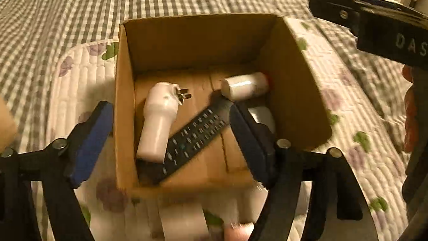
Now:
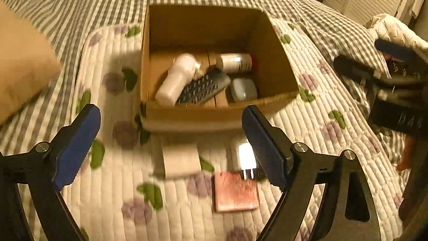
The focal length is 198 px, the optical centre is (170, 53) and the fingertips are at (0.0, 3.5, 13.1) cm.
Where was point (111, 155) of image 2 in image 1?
[98, 220]
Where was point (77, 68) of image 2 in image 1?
[46, 111]
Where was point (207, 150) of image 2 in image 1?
[214, 202]
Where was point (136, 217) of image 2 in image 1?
out of view
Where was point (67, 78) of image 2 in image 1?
[34, 128]
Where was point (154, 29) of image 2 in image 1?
[134, 50]
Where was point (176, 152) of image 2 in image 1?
[177, 214]
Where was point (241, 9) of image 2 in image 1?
[250, 15]
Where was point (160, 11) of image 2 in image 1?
[140, 26]
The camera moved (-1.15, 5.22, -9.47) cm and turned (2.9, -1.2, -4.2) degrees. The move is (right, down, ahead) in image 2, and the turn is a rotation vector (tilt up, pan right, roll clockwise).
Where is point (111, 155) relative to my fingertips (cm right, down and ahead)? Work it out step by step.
Same point in image 1: (98, 220)
Lens distortion: too large to triangulate
Depth ≈ 24.6 cm
Right of the camera ≈ -8.5 cm
Down from the camera ≈ 14.6 cm
Offset = (right, down, depth) - fingertips = (-8.5, 14.6, 24.6) - (0.0, 3.5, 13.1) = (-8.5, 11.1, 11.5) cm
If I closed now, would that point be between the fingertips? no
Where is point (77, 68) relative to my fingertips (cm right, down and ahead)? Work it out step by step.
Same point in image 1: (46, 111)
Lens distortion: too large to triangulate
Depth ≈ 33.5 cm
Right of the camera ≈ -17.1 cm
Down from the camera ≈ 2.7 cm
Offset = (right, down, depth) - fingertips = (-17.1, 2.7, 33.5) - (0.0, 3.5, 13.1) = (-17.1, -0.8, 20.4) cm
If I closed now, would that point be between the fingertips? no
